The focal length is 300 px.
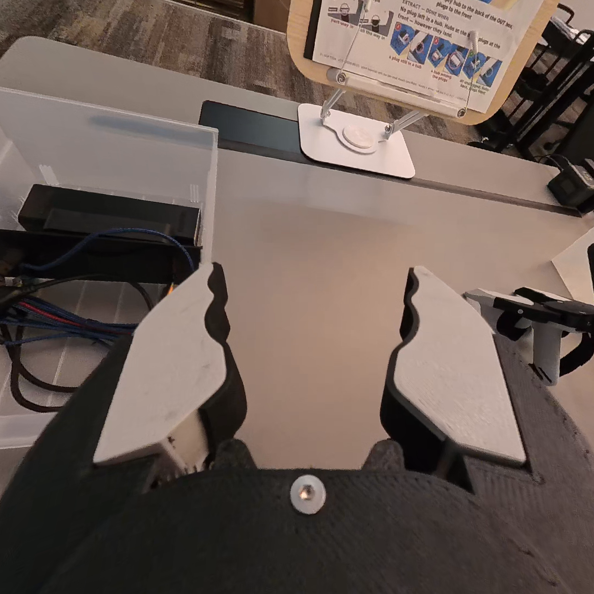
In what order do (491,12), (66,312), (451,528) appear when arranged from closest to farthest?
(451,528), (66,312), (491,12)

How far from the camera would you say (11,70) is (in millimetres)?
439

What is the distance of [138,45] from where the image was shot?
1765 millimetres

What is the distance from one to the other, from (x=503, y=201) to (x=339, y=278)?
449 mm

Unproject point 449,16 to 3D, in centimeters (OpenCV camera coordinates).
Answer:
(19.5, -35.8, 35.5)

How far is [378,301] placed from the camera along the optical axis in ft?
1.311

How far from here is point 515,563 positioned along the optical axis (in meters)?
0.042

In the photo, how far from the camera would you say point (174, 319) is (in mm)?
97

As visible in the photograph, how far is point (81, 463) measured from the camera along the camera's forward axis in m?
0.062

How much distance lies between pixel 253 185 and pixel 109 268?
0.229 meters

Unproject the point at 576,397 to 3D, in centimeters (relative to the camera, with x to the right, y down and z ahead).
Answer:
(39.1, 13.8, 39.9)

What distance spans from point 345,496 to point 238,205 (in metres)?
0.415

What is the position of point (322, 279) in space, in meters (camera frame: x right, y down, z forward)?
(0.035, -0.025, 0.395)

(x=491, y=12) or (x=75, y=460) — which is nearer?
(x=75, y=460)

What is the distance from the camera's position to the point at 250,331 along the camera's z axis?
341mm

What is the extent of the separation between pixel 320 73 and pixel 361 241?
0.231 m

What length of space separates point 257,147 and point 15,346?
39.8 centimetres

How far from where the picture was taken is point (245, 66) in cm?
192.3

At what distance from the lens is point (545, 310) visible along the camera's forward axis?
33.7 centimetres

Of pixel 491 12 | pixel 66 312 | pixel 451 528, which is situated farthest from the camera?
pixel 491 12

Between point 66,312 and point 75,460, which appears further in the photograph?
point 66,312

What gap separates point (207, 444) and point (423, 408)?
0.163 feet
